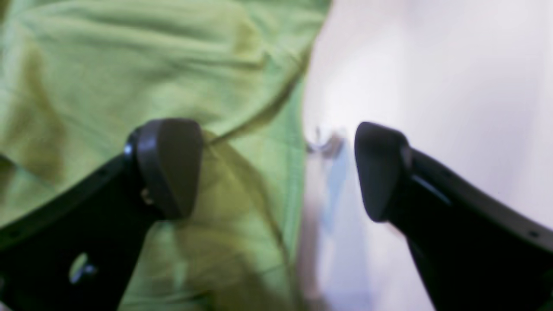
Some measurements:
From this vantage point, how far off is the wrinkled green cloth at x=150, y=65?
9.1 centimeters
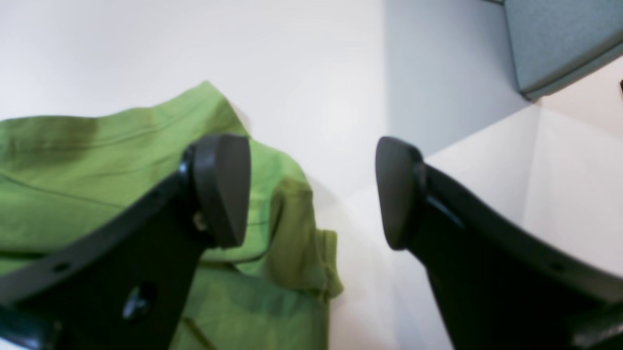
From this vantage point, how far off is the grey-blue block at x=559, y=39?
21.1 centimeters
